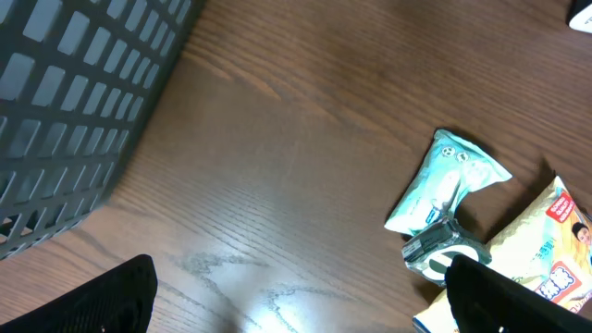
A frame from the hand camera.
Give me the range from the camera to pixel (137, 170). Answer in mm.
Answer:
343 millimetres
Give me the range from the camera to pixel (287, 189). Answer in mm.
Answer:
342 millimetres
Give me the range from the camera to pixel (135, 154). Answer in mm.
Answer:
343 millimetres
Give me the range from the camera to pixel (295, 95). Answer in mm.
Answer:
339 millimetres
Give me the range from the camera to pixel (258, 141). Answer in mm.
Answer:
341 millimetres
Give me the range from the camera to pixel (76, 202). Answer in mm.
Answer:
274 millimetres
